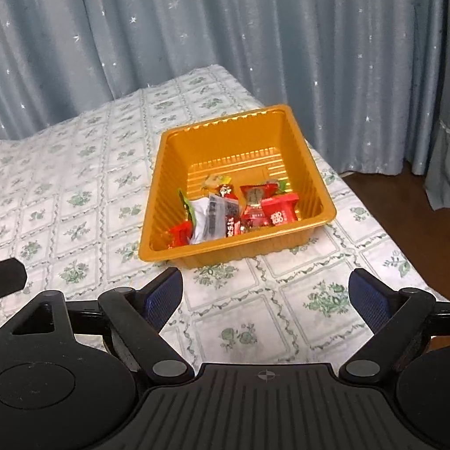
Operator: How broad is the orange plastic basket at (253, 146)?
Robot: Best guess: 21.4 cm.
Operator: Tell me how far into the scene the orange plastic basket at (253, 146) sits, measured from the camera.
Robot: Roughly 54.7 cm from the viewpoint.
